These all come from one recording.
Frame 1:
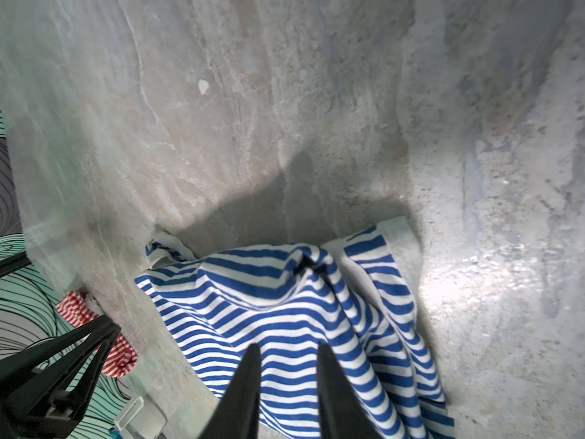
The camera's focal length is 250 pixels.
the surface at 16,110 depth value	29 cm
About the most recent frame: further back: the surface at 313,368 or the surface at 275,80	the surface at 313,368
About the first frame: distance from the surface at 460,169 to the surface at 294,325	11 cm
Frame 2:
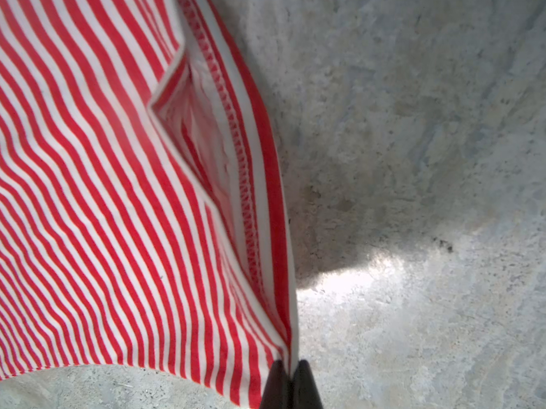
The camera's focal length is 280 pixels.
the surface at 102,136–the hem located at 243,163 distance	6 cm
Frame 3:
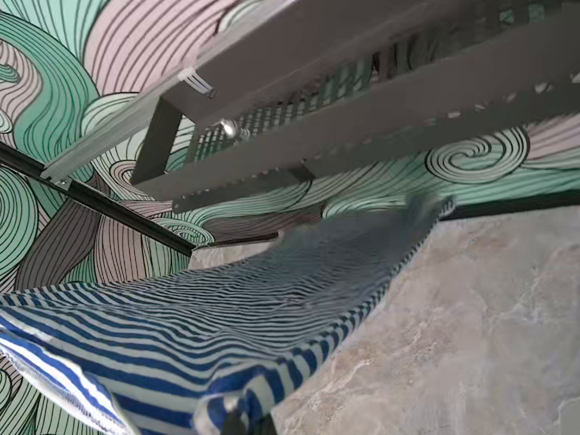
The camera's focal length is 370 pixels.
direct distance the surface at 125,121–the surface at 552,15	47 cm
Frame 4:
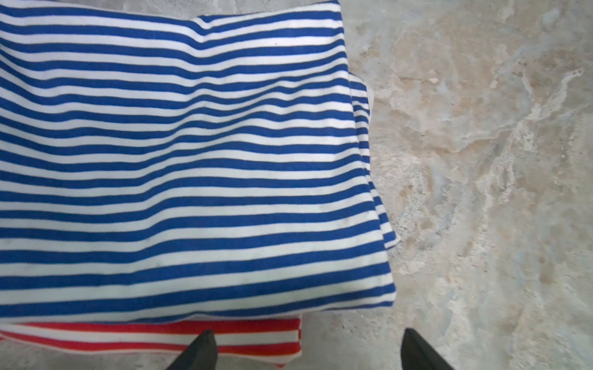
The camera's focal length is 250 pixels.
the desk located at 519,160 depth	19 cm
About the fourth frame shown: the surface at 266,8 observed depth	25 cm
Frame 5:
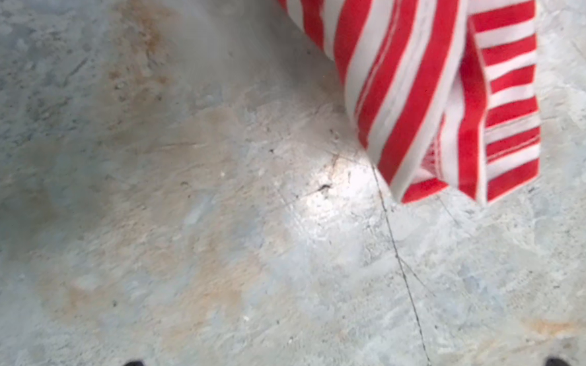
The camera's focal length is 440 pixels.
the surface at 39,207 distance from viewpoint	13 cm
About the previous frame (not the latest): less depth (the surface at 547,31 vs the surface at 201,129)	the surface at 201,129
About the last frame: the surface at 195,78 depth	12 cm
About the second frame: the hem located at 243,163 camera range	11 cm
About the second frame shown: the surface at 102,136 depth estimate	12 cm
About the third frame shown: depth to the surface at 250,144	26 cm
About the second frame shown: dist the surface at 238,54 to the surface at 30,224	14 cm
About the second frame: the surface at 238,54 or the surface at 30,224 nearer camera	the surface at 238,54
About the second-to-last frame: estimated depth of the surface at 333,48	17 cm
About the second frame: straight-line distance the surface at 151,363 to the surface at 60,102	13 cm
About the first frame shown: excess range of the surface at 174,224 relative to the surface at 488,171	12 cm
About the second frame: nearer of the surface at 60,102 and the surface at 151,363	the surface at 60,102
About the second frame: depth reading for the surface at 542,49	8 cm
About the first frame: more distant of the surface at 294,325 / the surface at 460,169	the surface at 294,325
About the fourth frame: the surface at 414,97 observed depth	21 cm
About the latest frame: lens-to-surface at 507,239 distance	16 cm
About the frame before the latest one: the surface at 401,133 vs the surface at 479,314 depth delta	5 cm
